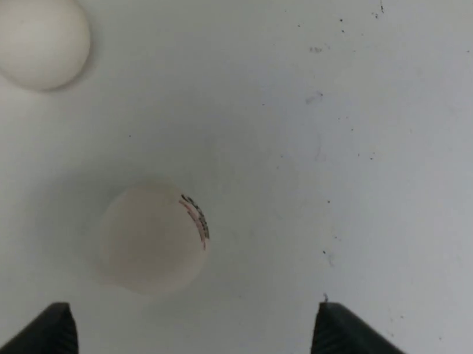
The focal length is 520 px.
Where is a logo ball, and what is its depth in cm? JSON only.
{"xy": [154, 238], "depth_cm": 21.3}
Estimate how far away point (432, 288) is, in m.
0.251
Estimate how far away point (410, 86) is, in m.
0.295
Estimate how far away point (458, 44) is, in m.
0.322
